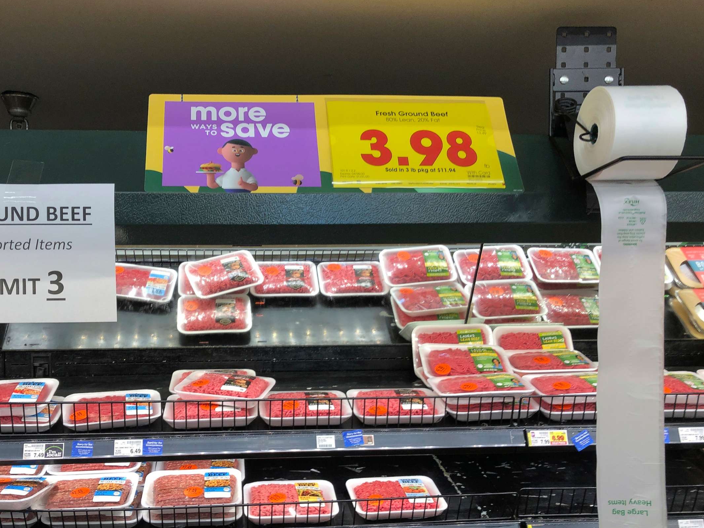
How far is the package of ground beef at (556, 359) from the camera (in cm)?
220.7
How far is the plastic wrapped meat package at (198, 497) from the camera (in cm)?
201.0
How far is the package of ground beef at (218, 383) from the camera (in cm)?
200.4
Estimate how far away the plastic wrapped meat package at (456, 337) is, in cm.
228.5
